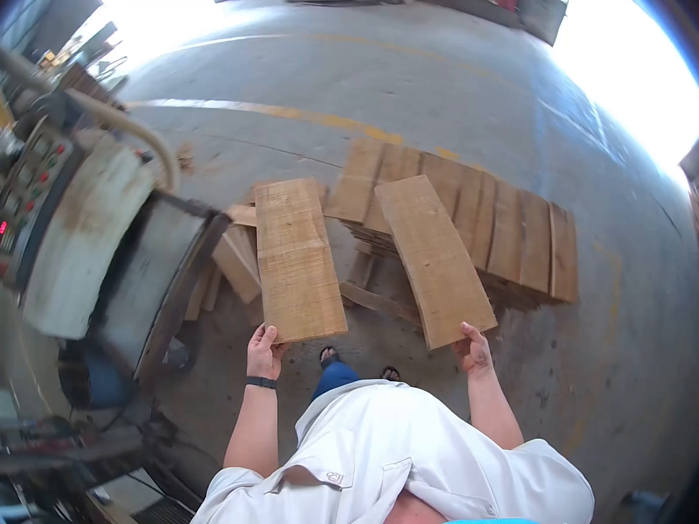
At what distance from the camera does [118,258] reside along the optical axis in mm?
774

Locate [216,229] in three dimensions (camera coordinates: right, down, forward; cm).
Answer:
(-43.2, -10.9, 79.8)

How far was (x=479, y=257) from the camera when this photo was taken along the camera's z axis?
1090 mm

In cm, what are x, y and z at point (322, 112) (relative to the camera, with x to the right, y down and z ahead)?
(-20.5, -128.2, 203.3)

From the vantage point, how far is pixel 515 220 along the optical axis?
1140 mm

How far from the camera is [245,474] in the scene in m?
0.258

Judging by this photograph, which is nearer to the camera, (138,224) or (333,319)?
(333,319)

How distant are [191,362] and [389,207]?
150.6cm

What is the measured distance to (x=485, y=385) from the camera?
50.1 cm

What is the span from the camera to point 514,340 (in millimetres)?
1469

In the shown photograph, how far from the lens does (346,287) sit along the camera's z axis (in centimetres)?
144.7

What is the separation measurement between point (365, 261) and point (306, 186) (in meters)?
0.766

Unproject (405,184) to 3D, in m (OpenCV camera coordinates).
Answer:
(0.178, -0.244, 0.816)

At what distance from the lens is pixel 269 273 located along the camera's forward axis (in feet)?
2.104

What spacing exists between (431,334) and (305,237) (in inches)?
15.98

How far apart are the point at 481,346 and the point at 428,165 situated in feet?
3.252

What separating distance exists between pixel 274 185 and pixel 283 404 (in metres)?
1.254

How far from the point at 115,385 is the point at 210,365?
2.283 ft

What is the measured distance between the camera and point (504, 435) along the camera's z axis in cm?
40.2
